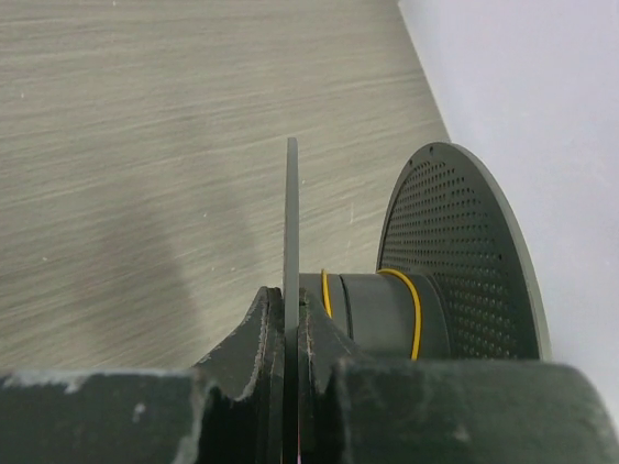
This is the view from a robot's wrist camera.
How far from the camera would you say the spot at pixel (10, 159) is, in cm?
Approximately 37.6 cm.
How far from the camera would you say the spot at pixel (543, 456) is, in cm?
Approximately 3.0 cm.
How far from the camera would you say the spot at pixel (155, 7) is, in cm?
Approximately 48.4 cm.
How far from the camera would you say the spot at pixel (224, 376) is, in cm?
Approximately 7.5 cm.
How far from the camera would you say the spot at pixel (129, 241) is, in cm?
Approximately 41.2 cm.
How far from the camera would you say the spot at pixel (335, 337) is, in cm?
Approximately 9.8 cm.
